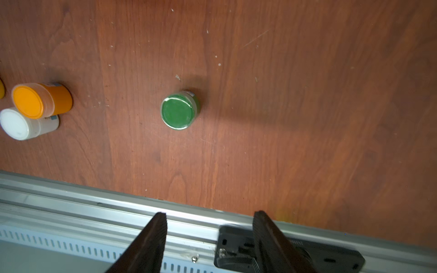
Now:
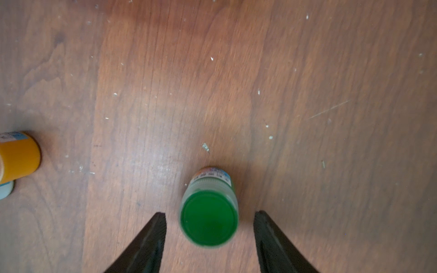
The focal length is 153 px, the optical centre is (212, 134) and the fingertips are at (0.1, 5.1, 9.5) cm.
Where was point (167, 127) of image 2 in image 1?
[150, 66]
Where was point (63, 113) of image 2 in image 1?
[80, 65]
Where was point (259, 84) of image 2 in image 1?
[207, 25]
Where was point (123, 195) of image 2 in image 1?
[130, 118]
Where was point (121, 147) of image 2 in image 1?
[122, 85]
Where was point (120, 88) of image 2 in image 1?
[114, 41]
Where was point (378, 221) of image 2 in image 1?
[295, 114]
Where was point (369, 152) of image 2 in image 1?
[285, 67]
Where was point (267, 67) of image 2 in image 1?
[210, 11]
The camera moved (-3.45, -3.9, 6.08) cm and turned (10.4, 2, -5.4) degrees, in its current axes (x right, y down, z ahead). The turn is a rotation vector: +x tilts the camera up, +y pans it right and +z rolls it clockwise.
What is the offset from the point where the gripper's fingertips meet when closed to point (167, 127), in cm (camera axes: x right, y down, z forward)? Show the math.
Match in image 1: (150, 66)
Lens distortion: small, but non-square pixels can throw off triangulation
Depth by eye ≈ 11.1 cm
Right of the camera = (x − centre x) × depth / focal length = (167 − 212) × 11.1 / 153 = -3.3 cm
Down from the camera = (y − centre y) × depth / focal length = (127 − 134) × 11.1 / 153 = -0.5 cm
Offset = (right, down, depth) − fingertips = (-3.3, -0.5, 11.1) − (0.1, 5.1, 9.5) = (-3.4, -5.6, 1.6) cm
Between the fingers? no
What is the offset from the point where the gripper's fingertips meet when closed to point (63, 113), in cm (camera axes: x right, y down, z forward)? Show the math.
Match in image 1: (80, 65)
Lens distortion: small, but non-square pixels can throw off triangulation
Depth by eye ≈ 11.6 cm
Right of the camera = (x − centre x) × depth / focal length = (63 − 212) × 11.6 / 153 = -11.3 cm
Down from the camera = (y − centre y) × depth / focal length = (113 − 134) × 11.6 / 153 = -1.6 cm
Offset = (right, down, depth) − fingertips = (-11.3, -1.6, 11.6) − (0.1, 5.1, 9.5) = (-11.4, -6.7, 2.1) cm
Between the fingers? no
